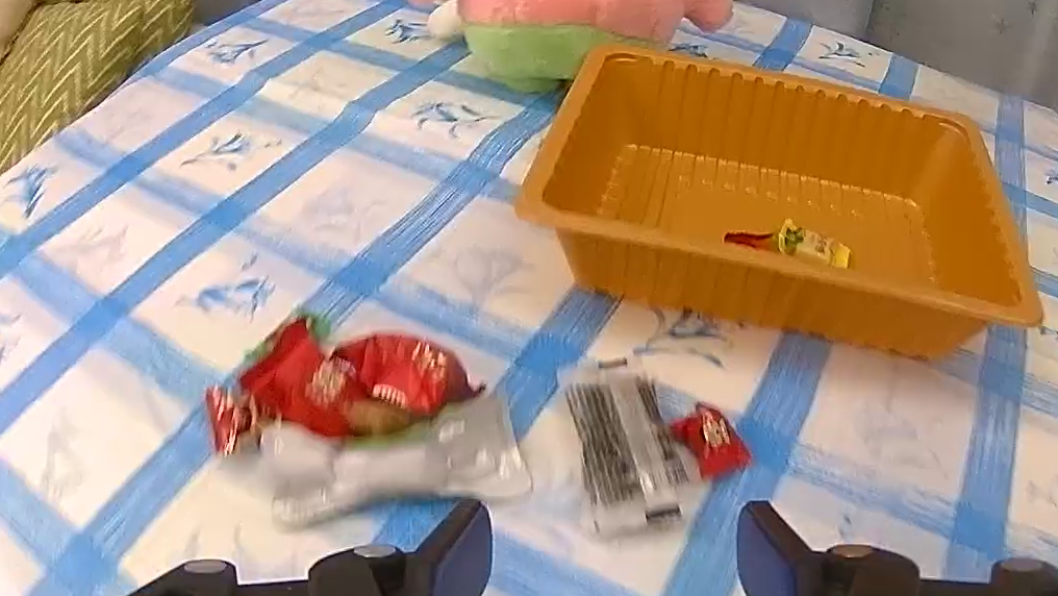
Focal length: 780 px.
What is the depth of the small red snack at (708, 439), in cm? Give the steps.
Real span ~ 3.4 cm
Edge pixels: (690, 412), (731, 473)
Span in the image = sqrt((731 - 690)**2 + (473 - 412)**2) = 73 px
Distance = focal length * real span / span in the image = 780 * 3.4 / 73 = 36.3 cm
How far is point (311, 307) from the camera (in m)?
0.40
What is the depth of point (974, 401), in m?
0.40
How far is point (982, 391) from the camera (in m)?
0.41
